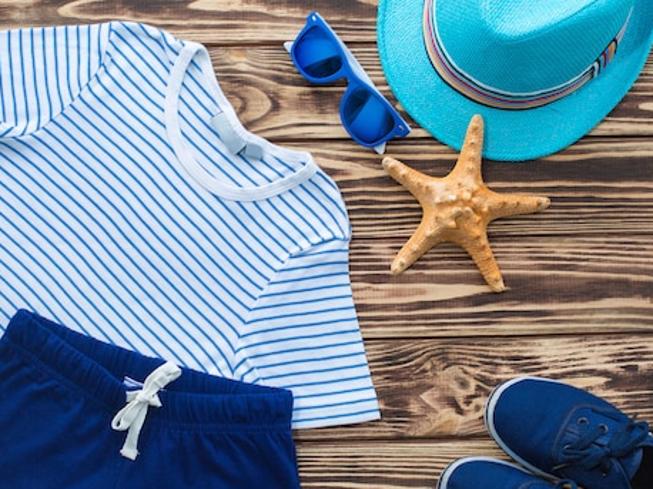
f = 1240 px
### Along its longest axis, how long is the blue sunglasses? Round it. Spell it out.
four inches

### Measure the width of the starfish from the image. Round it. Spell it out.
five inches

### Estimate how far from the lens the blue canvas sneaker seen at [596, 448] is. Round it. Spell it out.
thirty-six inches

